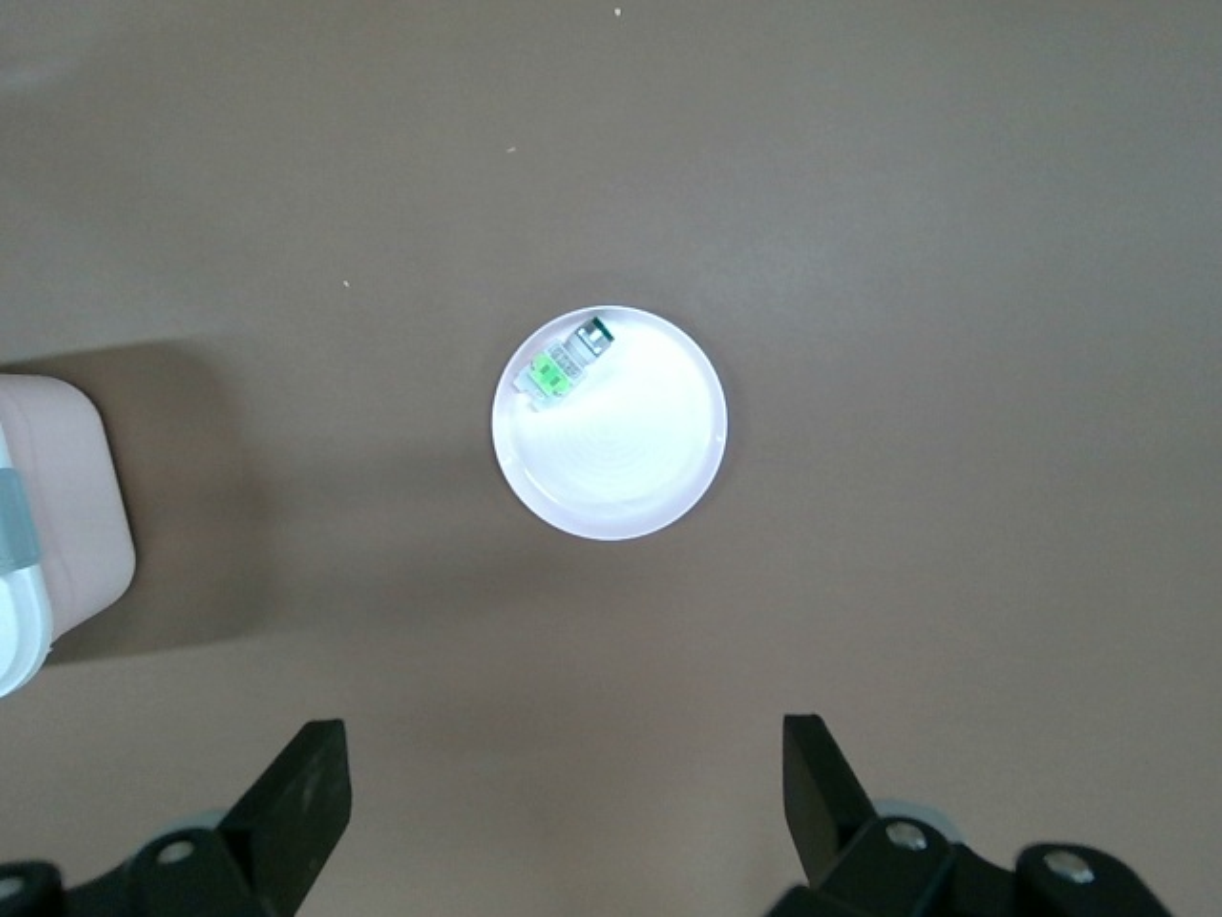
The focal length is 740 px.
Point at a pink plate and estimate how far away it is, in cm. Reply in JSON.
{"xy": [632, 470], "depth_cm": 60.0}
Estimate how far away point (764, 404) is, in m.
0.592
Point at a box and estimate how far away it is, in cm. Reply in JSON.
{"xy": [48, 518], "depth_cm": 50.9}
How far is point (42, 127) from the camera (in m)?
0.573
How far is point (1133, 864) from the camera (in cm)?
64.4
